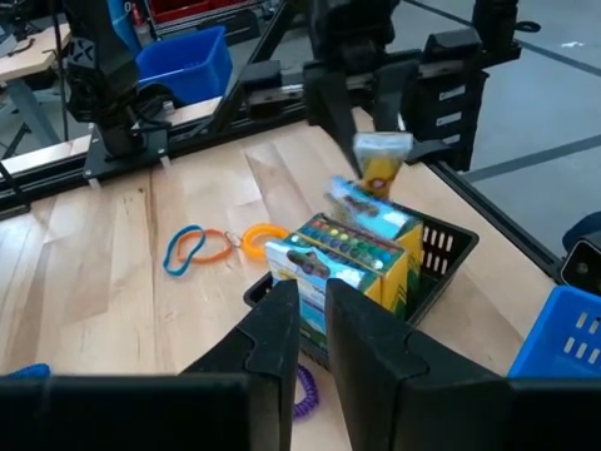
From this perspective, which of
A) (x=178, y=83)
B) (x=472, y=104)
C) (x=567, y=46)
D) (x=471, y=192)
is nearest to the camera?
(x=471, y=192)

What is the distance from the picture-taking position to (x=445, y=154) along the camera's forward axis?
498 mm

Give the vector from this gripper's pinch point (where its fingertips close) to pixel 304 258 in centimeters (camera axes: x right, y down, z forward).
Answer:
(-0.1, 0.0, 13.9)

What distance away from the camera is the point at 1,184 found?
576 mm

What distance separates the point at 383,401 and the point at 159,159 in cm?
57.4

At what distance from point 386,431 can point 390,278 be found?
0.621 feet

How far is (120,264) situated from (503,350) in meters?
0.374

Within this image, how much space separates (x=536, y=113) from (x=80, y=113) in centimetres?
220.3

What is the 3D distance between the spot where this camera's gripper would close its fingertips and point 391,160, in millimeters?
194

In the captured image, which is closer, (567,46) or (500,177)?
(500,177)

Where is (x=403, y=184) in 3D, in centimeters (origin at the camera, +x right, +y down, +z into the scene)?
(11.6, -4.6, 47.0)

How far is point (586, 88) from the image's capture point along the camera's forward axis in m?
2.223

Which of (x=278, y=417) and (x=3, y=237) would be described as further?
(x=3, y=237)

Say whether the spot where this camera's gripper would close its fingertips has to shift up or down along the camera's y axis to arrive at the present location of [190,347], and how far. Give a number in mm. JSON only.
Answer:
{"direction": "down", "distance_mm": 84}

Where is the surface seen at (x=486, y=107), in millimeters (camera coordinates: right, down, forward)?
(989, -633, 2225)

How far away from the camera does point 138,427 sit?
1.36 inches

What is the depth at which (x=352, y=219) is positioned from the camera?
0.909ft

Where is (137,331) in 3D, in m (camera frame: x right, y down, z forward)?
(-0.150, 0.097, 0.361)

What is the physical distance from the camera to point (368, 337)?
0.237ft

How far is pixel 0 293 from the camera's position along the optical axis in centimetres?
42.8

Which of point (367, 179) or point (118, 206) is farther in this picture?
point (118, 206)

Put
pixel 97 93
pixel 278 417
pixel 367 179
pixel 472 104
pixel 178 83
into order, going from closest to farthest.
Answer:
pixel 278 417
pixel 367 179
pixel 97 93
pixel 472 104
pixel 178 83

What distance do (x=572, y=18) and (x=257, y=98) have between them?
11.691 ft

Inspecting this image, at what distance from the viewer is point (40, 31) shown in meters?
1.860

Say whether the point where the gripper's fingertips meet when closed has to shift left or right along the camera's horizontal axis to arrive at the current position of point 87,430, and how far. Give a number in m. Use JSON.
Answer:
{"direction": "left", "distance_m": 0.022}

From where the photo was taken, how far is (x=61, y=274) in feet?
1.433

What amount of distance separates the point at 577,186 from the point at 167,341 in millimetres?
1798
